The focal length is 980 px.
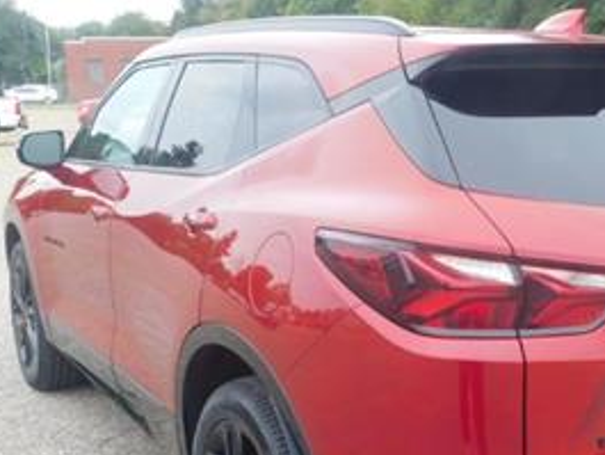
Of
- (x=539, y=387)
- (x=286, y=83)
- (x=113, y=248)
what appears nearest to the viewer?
(x=539, y=387)

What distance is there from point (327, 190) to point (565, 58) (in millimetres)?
639

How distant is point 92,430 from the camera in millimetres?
4608

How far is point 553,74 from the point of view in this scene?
7.44 feet

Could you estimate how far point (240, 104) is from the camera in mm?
3017

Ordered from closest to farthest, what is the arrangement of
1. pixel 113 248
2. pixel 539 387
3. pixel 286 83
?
pixel 539 387 → pixel 286 83 → pixel 113 248

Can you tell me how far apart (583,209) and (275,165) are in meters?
0.90

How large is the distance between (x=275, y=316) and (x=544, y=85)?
0.82 m

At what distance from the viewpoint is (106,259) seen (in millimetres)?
3681

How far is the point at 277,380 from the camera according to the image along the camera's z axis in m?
2.31

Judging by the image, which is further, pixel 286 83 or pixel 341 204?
pixel 286 83

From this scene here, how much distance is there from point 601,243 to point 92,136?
2.84 meters

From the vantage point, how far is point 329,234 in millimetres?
2171

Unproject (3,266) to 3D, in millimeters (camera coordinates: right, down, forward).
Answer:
(-2656, 371, 9169)

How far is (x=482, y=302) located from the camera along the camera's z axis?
1.89 metres

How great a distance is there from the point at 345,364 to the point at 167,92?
1.84 meters

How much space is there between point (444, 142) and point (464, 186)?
0.48ft

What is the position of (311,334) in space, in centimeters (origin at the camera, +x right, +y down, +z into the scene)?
(2, 24, 217)

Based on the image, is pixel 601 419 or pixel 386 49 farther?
pixel 386 49

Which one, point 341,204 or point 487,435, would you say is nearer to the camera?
point 487,435

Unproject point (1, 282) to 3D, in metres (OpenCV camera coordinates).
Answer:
(-2.47, 0.47, 8.46)

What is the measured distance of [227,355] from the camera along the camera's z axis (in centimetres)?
271

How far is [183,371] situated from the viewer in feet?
9.51
